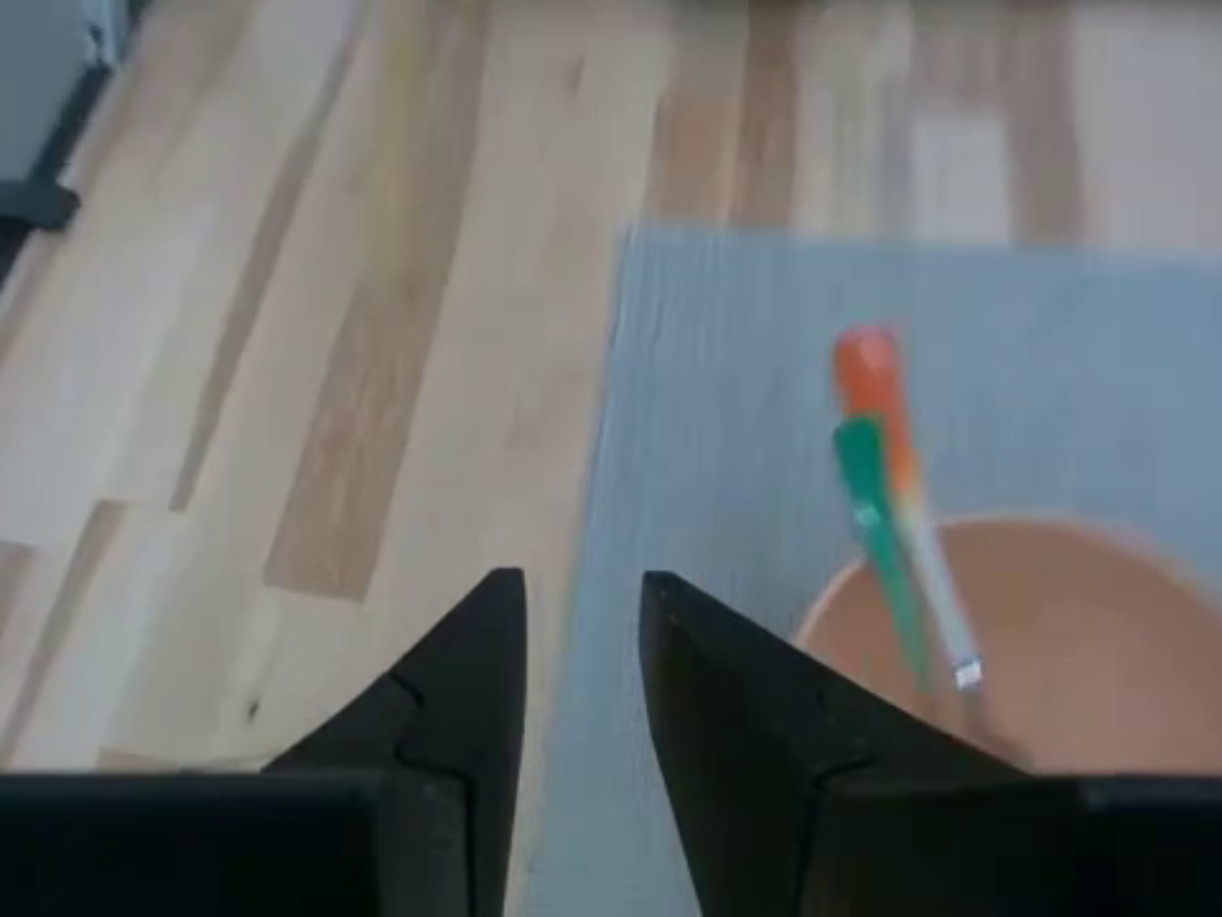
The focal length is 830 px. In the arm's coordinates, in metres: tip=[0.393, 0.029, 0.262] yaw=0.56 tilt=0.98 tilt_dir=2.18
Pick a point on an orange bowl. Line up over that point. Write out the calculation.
Orange bowl: at (1134, 686)
Spot straight below the gripper: (587, 868)
Error right in the picture ≈ 0.180 m
Error up in the picture ≈ 0.046 m
Picture right, in the arm's axes = (cos(yaw), sin(yaw)) = (cos(0.56), sin(0.56)) = (0.847, 0.531)
Picture up, in the arm's axes = (-sin(yaw), cos(yaw)) = (-0.531, 0.847)
Move = error right * picture right + error up * picture up = 0.180 * (0.847, 0.531) + 0.046 * (-0.531, 0.847) = (0.128, 0.135) m
New position = tip + move = (0.393, 0.029) + (0.128, 0.135) = (0.521, 0.164) m
Distance to move = sqrt(0.128^2 + 0.135^2) = 0.186 m
Lined up before the move (within 0.02 m)? 0.186 >= 0.02, so no
